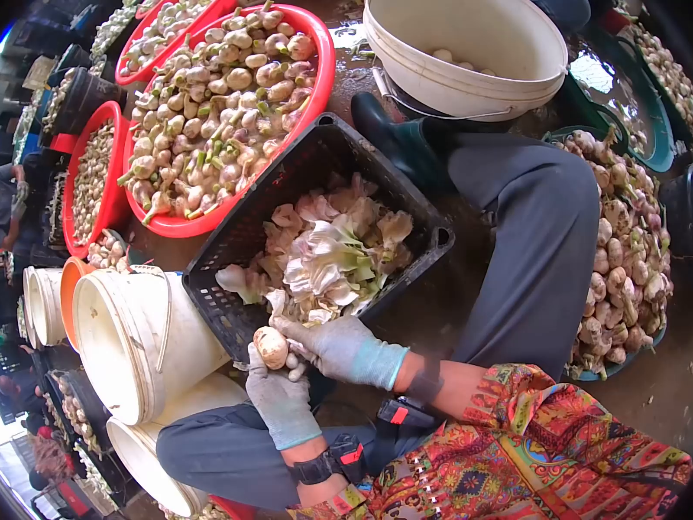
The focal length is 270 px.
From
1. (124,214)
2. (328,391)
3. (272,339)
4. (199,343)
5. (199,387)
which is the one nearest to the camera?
(272,339)

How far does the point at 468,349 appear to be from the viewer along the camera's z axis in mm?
319

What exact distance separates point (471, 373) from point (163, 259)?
0.918m

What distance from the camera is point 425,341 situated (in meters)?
0.599

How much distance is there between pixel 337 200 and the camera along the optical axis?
21.52 inches

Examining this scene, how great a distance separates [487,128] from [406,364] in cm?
36.4

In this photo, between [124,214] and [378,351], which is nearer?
[378,351]

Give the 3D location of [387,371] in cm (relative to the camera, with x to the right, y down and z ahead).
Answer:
(4.9, 13.0, 29.2)

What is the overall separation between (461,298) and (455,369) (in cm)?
32.8

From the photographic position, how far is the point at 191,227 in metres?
0.477

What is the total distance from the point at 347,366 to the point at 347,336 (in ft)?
0.117

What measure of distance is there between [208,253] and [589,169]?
2.007 ft

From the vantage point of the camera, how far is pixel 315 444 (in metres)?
0.270

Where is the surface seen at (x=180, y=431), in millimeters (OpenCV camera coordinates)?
(-250, 255, 281)

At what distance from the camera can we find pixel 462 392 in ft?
0.873

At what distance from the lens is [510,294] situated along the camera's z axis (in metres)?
0.265

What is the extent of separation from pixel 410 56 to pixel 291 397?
1.429ft

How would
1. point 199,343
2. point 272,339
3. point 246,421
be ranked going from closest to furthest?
1. point 272,339
2. point 246,421
3. point 199,343

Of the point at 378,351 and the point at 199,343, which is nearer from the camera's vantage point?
the point at 378,351

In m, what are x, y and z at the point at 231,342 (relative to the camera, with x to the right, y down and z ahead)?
(-0.219, 0.155, 0.457)

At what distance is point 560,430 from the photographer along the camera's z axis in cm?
15.3

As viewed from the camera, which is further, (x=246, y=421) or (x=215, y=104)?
(x=215, y=104)

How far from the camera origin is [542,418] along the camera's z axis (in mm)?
187
